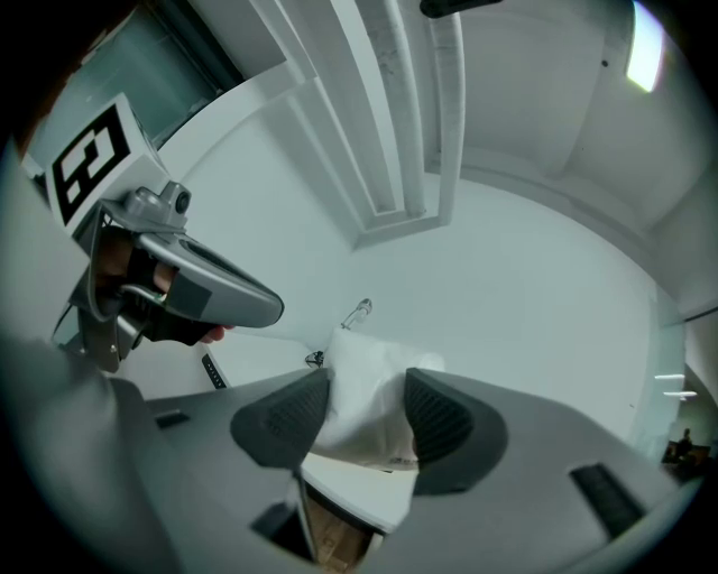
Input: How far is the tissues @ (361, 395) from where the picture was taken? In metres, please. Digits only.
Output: 0.105
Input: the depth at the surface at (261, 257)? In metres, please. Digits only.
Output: 0.655
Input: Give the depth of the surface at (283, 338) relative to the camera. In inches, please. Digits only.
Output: 34.6
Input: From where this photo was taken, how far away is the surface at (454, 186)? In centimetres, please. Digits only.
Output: 74.1
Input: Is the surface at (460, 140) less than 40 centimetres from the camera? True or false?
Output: False.
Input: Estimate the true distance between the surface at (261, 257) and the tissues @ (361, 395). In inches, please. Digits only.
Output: 28.4
